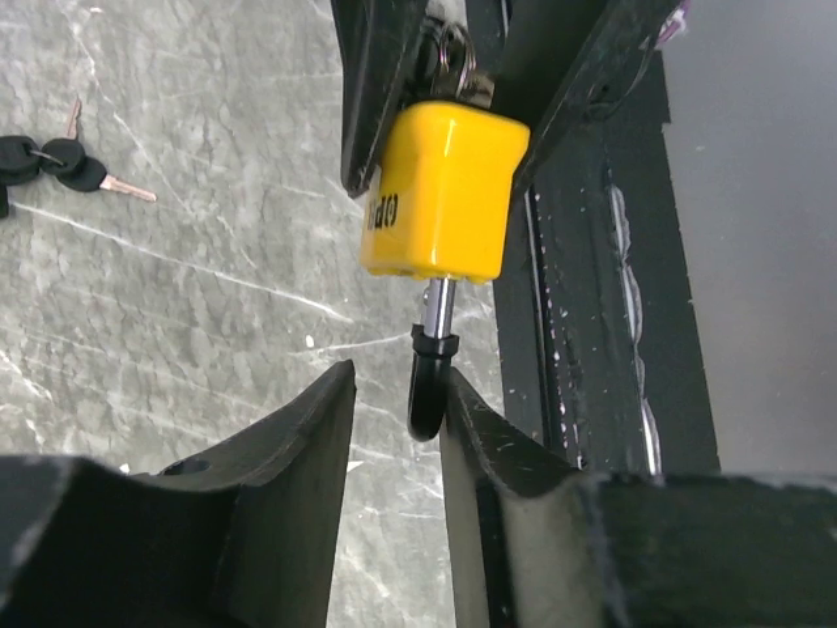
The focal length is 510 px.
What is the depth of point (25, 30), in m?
0.362
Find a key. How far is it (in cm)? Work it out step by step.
Pixel: (24, 149)
Endpoints: (20, 136), (20, 183)
Size in pixels = 183 − 136 = 47 px
Real size ≈ 3.0 cm
Distance from the camera = focal length × real size / size in pixels = 510 × 3.0 / 47 = 32.6 cm
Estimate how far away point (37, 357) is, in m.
0.330
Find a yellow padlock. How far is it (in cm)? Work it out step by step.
Pixel: (437, 212)
Endpoints: (425, 278), (462, 105)
Size in pixels = √((462 − 425)² + (278 − 105)²) = 177 px
Real size ≈ 3.6 cm
Distance from the camera = focal length × real size / size in pixels = 510 × 3.6 / 177 = 10.4 cm
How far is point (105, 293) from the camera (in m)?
0.341
